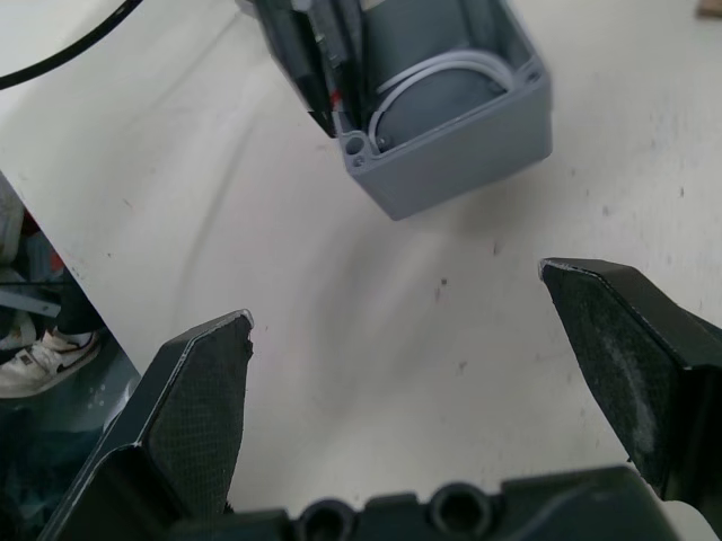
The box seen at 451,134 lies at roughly 0.135 m from the camera.
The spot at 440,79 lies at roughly 0.162 m from the camera.
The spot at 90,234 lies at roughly 0.259 m from the camera.
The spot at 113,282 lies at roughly 0.242 m from the camera.
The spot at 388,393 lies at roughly 0.174 m from the camera.
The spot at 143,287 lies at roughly 0.234 m from the camera.
